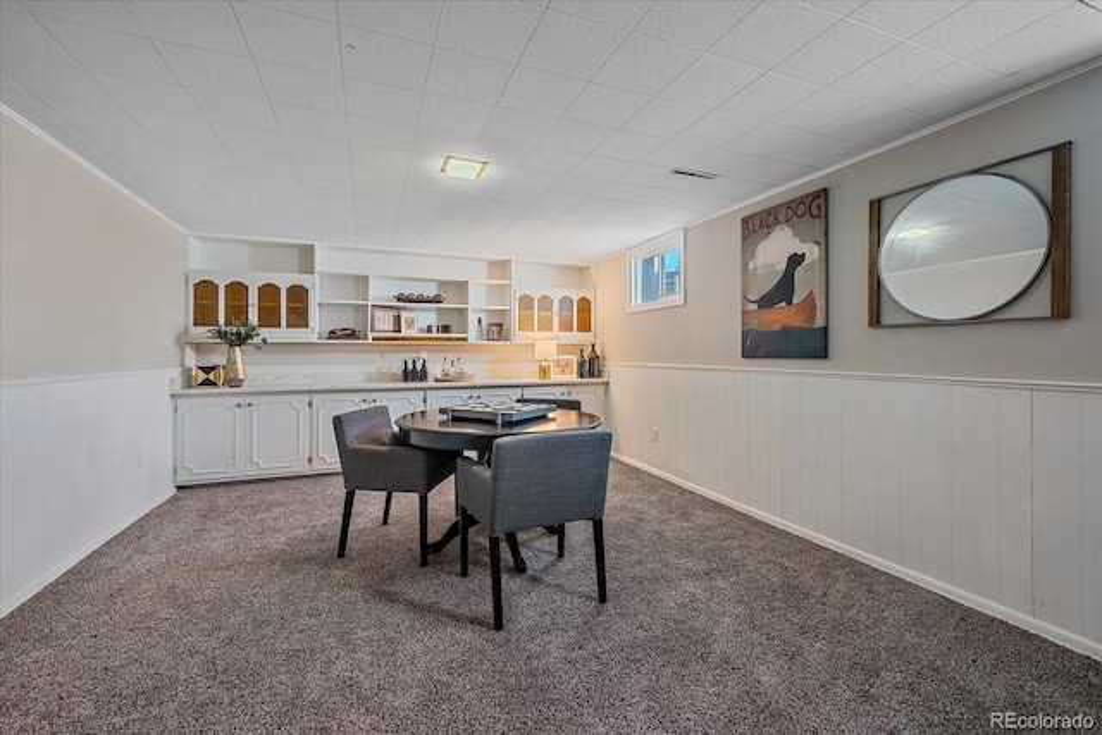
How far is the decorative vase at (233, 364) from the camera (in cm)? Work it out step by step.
Endpoints: (235, 345), (235, 387)
Physical span ≈ 37.9 cm
Span in pixels = 387 - 345 = 42 px
Focal length ≈ 500 px
Depth = focal length · physical span / span in pixels = 500 · 37.9 / 42 = 451.2 cm
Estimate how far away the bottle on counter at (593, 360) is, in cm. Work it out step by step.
Endpoints: (593, 342), (594, 378)
Physical span ≈ 40.5 cm
Span in pixels = √((594 - 593)² + (378 - 342)²) = 36 px
Depth = focal length · physical span / span in pixels = 500 · 40.5 / 36 = 562.5 cm
